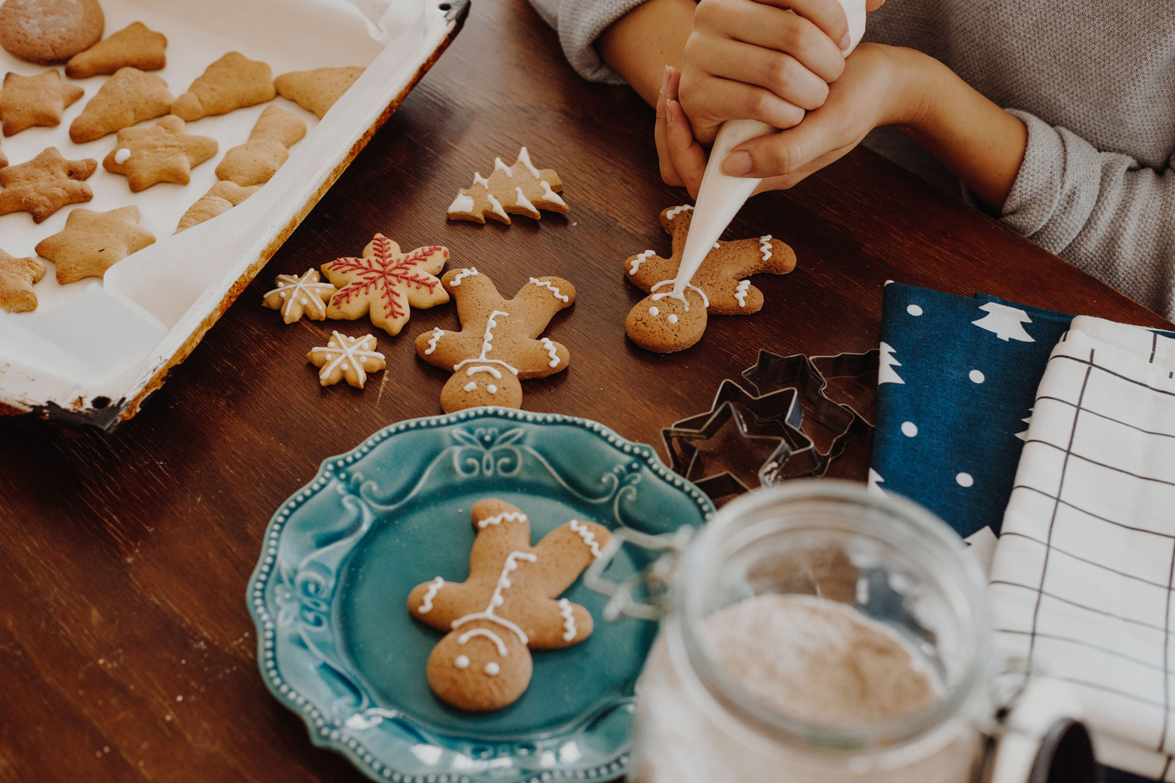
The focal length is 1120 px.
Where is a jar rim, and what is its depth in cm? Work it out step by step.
Location: (794, 725)
Endpoints: (675, 580), (989, 655)
Size in pixels = √((989 - 675)² + (655 - 580)²) = 323 px
Actual size ≈ 10.3 cm
Distance = focal length · actual size / size in pixels = 1120 · 10.3 / 323 = 35.7 cm
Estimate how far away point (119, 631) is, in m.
0.475
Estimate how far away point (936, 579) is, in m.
0.383
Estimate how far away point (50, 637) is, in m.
0.473
